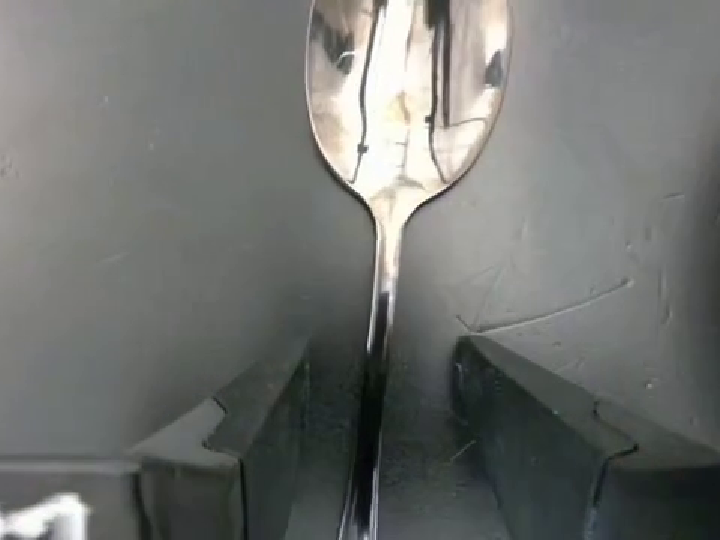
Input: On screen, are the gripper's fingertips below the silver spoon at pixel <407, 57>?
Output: yes
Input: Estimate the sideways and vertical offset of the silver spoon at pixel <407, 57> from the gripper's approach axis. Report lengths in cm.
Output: right by 0.3 cm, up by 6.2 cm
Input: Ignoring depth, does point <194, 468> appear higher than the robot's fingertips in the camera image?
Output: no
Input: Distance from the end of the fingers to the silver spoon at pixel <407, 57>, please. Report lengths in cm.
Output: 6.4 cm
